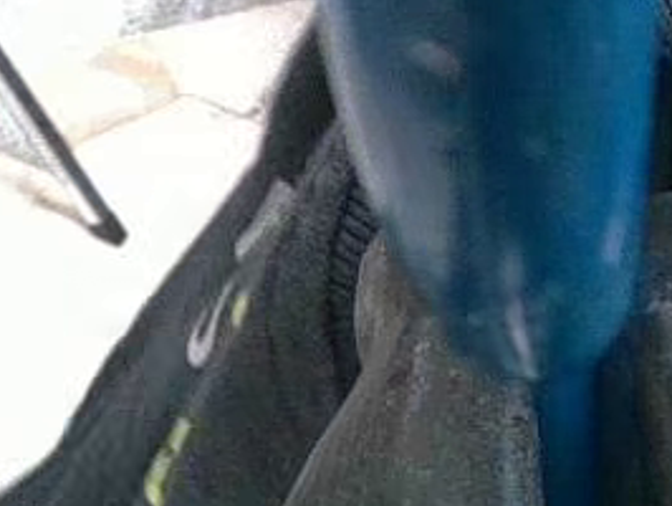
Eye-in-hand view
[request] Compute the depth of the point at (534, 36) in camera coordinates.
A. 0.118 m B. 0.065 m
[reply] B
[request] Check: the point at (334, 234) nearer than 0.06 m to camera?
A. No B. Yes
[reply] A
[request] Determine whether the point at (413, 449) is positioned at a distance of less than 0.11 m from the camera.
A. Yes B. No
[reply] A
[request] From where this photo was taken, how far away is the point at (324, 466)?
A. 0.035 m B. 0.067 m
[reply] B
[request] Next, the distance between the point at (334, 234) and the point at (324, 466).
A. 0.009 m B. 0.043 m C. 0.019 m
[reply] B
[request] Ranking the point at (216, 89) and the point at (430, 390) by distance from the camera, which comes out farther?
A. the point at (430, 390) B. the point at (216, 89)
[reply] B
